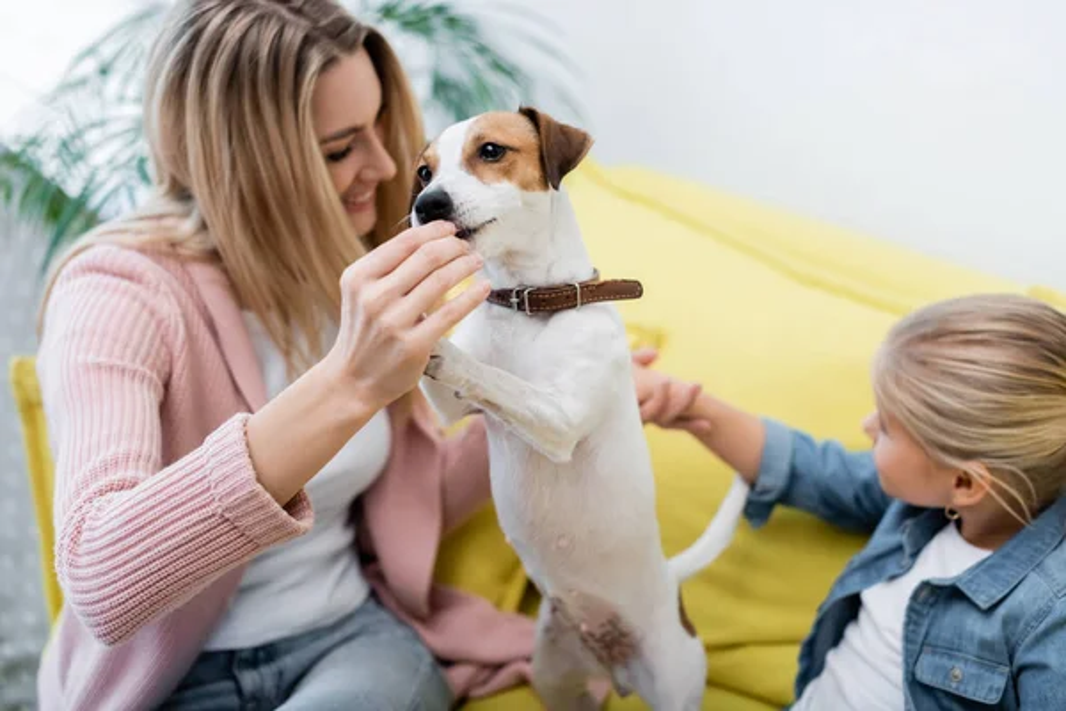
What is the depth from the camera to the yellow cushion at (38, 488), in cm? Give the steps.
Edge pixels: (18, 356), (60, 610)
True size across the line of sight ≈ 33.3 cm
Apparent size = sqrt((60 - 18)^2 + (610 - 356)^2) = 257 px
Focal length ≈ 920 px
Depth = focal length * true size / apparent size = 920 * 33.3 / 257 = 119.2 cm
